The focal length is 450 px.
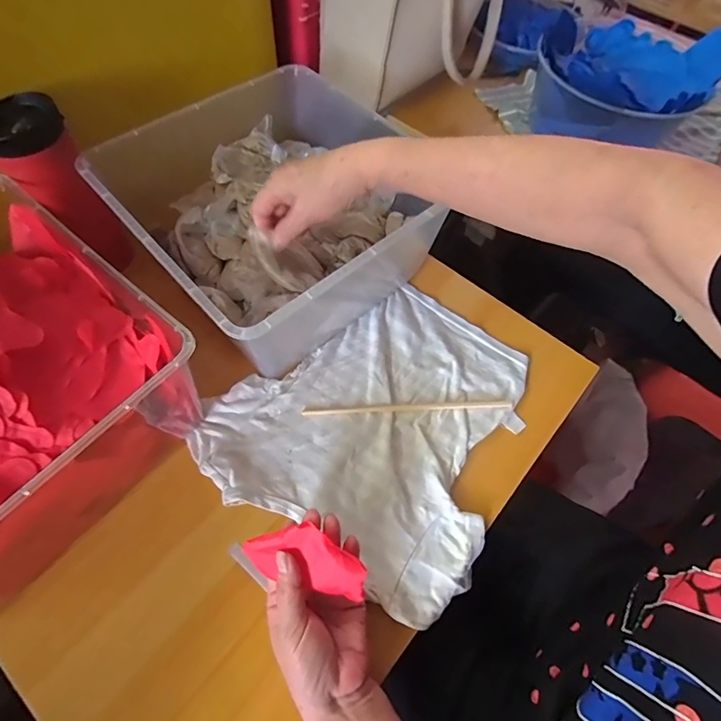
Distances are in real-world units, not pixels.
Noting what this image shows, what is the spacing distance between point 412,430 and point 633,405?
592 mm

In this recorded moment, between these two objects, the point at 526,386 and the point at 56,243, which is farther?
the point at 526,386

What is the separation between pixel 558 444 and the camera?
898mm

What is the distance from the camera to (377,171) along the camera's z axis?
14.84 inches

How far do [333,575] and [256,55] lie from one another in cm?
73.4

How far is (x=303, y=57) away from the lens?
69.1cm

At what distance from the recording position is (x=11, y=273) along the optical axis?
0.41 m

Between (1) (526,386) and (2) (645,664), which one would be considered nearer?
(2) (645,664)

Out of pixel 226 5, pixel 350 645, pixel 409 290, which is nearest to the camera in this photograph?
pixel 350 645

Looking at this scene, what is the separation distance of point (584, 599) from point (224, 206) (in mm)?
553

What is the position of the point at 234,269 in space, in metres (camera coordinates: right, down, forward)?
(-0.143, -0.103, 0.506)

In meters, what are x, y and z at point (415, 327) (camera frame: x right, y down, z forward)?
(0.067, -0.040, 0.536)

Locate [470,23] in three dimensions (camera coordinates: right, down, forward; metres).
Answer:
(0.150, -0.459, 0.607)

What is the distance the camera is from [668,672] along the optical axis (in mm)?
208

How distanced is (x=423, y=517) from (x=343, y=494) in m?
0.08

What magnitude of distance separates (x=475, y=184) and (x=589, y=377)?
0.945 ft

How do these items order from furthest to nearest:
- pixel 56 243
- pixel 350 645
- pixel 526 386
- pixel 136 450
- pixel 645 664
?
1. pixel 526 386
2. pixel 56 243
3. pixel 136 450
4. pixel 350 645
5. pixel 645 664

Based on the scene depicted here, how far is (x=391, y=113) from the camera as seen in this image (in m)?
0.67

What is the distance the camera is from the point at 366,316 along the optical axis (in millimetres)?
541

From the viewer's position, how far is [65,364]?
0.38 metres

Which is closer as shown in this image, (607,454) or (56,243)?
(56,243)

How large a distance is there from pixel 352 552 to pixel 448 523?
115mm

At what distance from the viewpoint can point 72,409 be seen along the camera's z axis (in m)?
0.38
